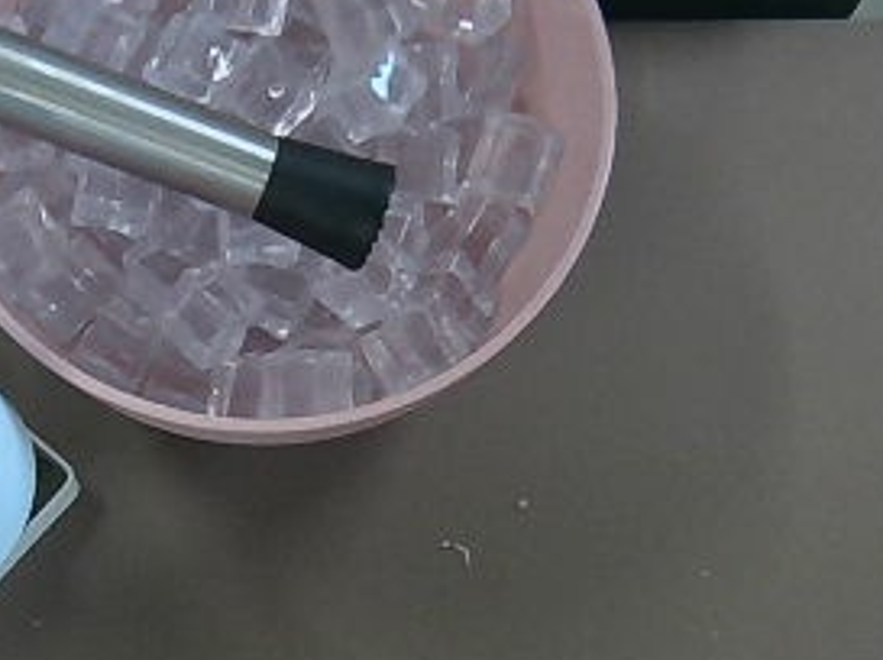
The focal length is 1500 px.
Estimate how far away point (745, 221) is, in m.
0.520
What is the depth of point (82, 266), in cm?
45.1
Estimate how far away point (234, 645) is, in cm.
48.2
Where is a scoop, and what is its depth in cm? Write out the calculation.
Position in the image: (321, 195)
Endpoints: (1, 122), (31, 44)
Size in pixels = sqrt((31 - 1)^2 + (122 - 44)^2) = 84 px
Physical size ≈ 2.2 cm
Depth = focal length * physical size / size in pixels = 1500 * 2.2 / 84 = 39.3 cm
